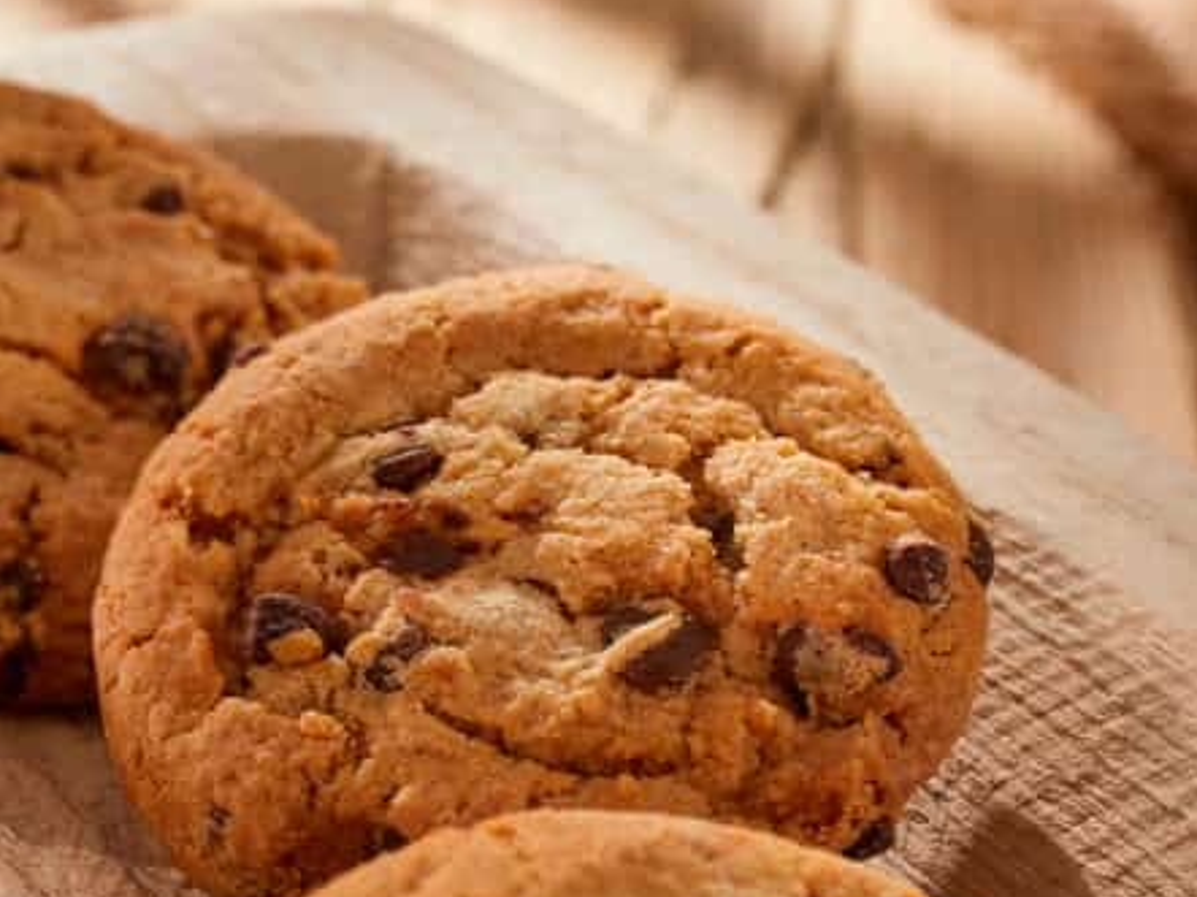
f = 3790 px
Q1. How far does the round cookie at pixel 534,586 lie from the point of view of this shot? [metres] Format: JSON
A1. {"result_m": 0.275}

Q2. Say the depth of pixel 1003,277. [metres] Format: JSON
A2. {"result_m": 0.411}

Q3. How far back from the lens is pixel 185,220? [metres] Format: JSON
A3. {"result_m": 0.324}

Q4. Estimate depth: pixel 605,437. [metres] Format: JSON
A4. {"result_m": 0.284}

